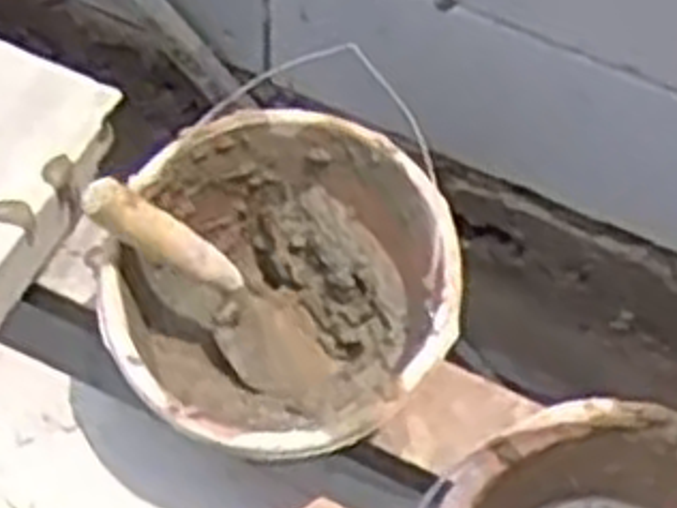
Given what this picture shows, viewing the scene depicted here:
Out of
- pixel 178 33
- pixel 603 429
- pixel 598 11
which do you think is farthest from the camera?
pixel 178 33

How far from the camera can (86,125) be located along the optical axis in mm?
1128

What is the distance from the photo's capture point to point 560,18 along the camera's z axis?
1111mm

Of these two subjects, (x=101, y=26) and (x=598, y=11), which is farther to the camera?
(x=101, y=26)

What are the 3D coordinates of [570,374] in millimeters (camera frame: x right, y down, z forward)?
(239, 123, 1463)

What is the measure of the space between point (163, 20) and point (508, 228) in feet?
1.247

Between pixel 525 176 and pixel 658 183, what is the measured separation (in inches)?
5.00

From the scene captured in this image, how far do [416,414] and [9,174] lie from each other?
1.180ft

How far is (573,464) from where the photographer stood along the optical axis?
0.941 m

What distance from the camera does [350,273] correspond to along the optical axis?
3.544 feet

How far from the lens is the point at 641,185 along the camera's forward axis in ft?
4.008

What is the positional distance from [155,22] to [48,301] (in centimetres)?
29.3

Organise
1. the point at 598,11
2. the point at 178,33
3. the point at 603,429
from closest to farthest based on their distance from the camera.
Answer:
the point at 603,429 → the point at 598,11 → the point at 178,33

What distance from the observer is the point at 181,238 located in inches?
36.94

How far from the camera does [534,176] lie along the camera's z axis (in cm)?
127.3

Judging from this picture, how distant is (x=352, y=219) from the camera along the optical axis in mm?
1106

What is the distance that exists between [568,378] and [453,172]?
0.925 ft

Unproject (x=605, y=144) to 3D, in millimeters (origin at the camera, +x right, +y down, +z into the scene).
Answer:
(227, -93, 1202)

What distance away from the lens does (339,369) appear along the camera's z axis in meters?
1.045

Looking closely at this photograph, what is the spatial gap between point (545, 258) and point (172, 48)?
0.409 meters

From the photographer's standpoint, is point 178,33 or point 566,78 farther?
point 178,33

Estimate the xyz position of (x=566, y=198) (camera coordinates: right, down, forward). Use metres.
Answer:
(0.206, -0.050, 1.276)

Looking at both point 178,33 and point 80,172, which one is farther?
point 178,33
